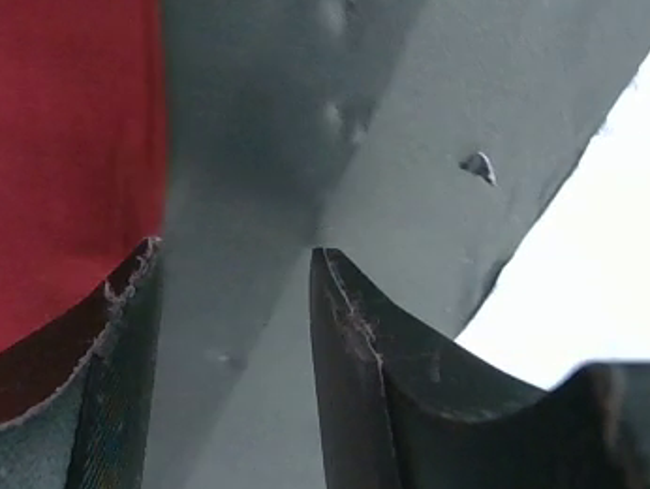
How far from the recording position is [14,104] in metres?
0.132

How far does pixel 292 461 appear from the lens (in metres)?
0.204

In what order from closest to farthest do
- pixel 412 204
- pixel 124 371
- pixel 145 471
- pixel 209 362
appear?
1. pixel 124 371
2. pixel 412 204
3. pixel 209 362
4. pixel 145 471

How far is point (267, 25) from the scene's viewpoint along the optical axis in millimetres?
132

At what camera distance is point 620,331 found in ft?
0.630

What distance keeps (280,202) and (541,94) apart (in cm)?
5.6

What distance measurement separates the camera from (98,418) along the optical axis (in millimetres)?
85

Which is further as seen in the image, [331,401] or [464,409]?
[331,401]

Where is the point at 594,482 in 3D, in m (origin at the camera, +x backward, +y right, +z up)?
(-0.042, 0.014, -0.012)

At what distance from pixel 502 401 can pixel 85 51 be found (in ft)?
0.312

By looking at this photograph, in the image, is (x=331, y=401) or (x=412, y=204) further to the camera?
(x=412, y=204)

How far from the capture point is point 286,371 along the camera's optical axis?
184 mm

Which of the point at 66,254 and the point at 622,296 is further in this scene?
the point at 622,296

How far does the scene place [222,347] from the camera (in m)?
0.177

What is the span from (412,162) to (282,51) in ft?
0.120

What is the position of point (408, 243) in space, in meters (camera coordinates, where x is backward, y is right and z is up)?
(-0.166, 0.018, 0.000)

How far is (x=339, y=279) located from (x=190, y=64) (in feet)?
0.159

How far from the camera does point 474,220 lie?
16.4cm

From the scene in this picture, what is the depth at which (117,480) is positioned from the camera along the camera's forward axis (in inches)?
3.92

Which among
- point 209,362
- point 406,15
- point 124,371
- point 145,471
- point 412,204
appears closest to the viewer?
point 124,371

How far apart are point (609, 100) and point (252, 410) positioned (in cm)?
11.1

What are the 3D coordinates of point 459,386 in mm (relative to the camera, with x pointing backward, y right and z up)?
(-82, 14, -15)
